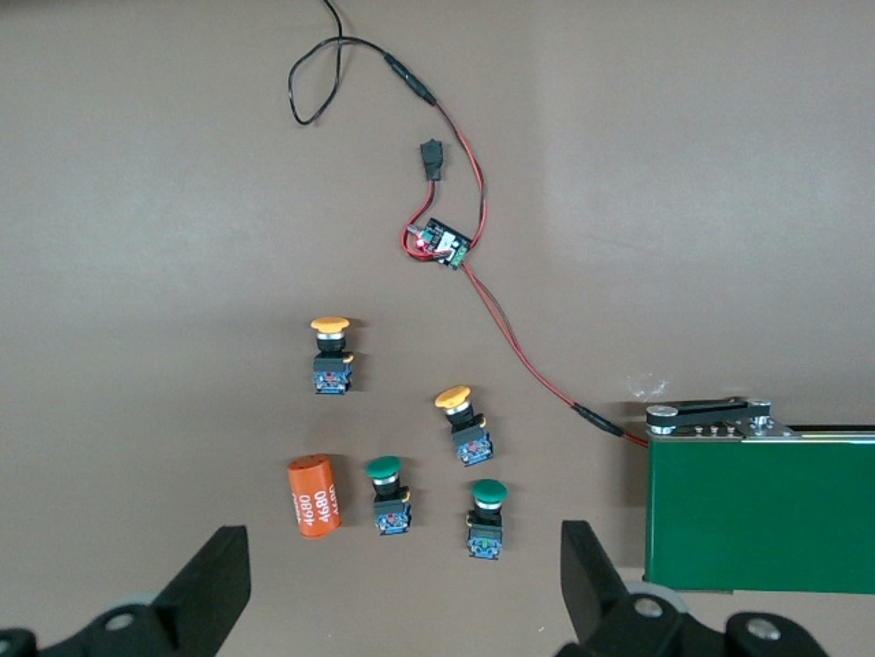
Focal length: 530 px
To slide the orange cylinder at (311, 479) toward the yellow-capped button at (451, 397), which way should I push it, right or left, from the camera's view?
right
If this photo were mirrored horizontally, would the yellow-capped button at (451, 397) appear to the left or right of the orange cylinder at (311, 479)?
left
